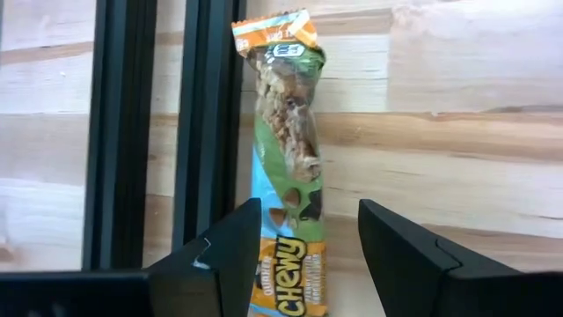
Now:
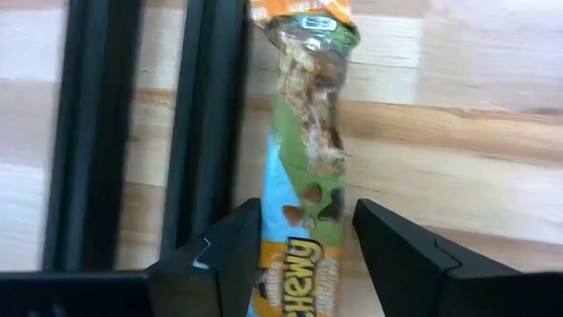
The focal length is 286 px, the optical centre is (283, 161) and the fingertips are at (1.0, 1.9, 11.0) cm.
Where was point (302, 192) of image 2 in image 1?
[284, 196]
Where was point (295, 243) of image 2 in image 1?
[282, 241]
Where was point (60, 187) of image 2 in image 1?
[92, 200]
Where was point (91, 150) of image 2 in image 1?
[115, 168]
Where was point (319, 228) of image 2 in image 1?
[301, 227]
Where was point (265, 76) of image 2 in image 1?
[252, 96]
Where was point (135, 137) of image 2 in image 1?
[152, 156]
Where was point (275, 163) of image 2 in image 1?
[260, 171]
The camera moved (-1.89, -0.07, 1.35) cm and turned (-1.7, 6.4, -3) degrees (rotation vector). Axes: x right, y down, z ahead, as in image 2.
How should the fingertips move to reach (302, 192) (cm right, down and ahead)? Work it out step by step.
Same point in image 1: (284, 196)
Lens distortion: small
With the camera's turn undone = (284, 196) rotated by (1.7, -6.4, 3) degrees = (250, 187)
Parallax in x = 250 - 302 = -52 px
Pixels from centre = 250 - 283 = -33 px
Depth = (focal length * move right - pixels from centre * move ahead) / parallax = (286 * (-1.89) - (-33) * 1.35) / (-52) = (-540.54 - (-44.55)) / (-52) = -495.99 / (-52) = 9.5 cm
Right of the camera = (x - centre x) * depth / focal length = (302 - 283) * 9.5 / 286 = 0.6 cm
Down from the camera = (y - centre y) * depth / focal length = (192 - 161) * 9.5 / 286 = 1.0 cm
Offset = (right, down, depth) - fingertips = (0.6, 1.0, 9.5) - (1.0, 1.9, 11.0) = (-0.4, -0.9, -1.5) cm
Between the fingers? maybe
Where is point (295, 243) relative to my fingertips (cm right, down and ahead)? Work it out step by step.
Same point in image 1: (282, 241)
Lens distortion: small
With the camera's turn undone = (282, 241) rotated by (1.7, -6.4, 3) degrees = (246, 231)
Parallax in x = 246 - 295 = -49 px
Pixels from centre = 246 - 283 = -37 px
Depth = (focal length * move right - pixels from centre * move ahead) / parallax = (286 * (-1.89) - (-37) * 1.35) / (-49) = (-540.54 - (-49.95)) / (-49) = -490.59 / (-49) = 10.0 cm
Right of the camera = (x - centre x) * depth / focal length = (295 - 283) * 10.0 / 286 = 0.4 cm
Down from the camera = (y - centre y) * depth / focal length = (243 - 161) * 10.0 / 286 = 2.9 cm
Offset = (right, down, depth) - fingertips = (0.4, 2.9, 10.0) - (1.0, 1.9, 11.0) = (-0.6, 1.0, -1.0) cm
Between the fingers? yes
